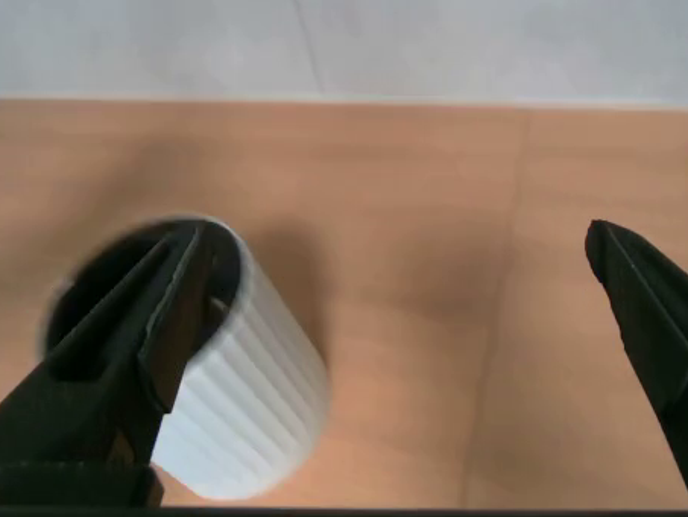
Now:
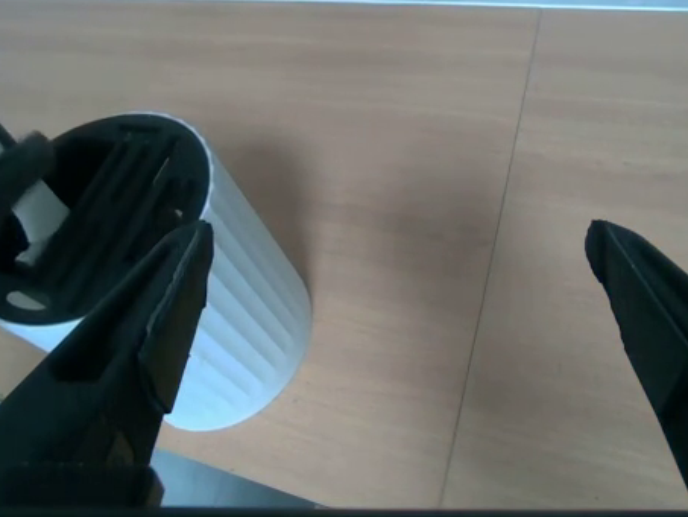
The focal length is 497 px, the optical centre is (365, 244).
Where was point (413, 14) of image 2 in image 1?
[417, 113]
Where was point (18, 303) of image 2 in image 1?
hidden
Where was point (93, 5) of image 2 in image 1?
[132, 107]
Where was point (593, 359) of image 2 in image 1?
[589, 431]
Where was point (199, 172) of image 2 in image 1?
[235, 269]
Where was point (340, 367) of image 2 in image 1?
[355, 440]
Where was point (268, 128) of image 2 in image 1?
[287, 216]
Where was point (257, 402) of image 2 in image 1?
[279, 474]
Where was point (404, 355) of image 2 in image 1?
[414, 428]
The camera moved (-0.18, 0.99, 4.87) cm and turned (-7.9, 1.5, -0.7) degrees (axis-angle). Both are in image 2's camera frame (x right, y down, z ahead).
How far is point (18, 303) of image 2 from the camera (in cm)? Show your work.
Match in image 1: hidden, so can't triangulate
Estimated depth ≈ 24.8 cm
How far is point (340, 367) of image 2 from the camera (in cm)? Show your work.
Match in image 1: (355, 440)
Lens distortion: small
Without the rotation = (355, 440) rotated by (7.9, -1.5, 0.7) degrees = (341, 364)
Disparity in y = 364 - 367 = -3 px, too small to triangulate
Estimated depth ≈ 40.0 cm
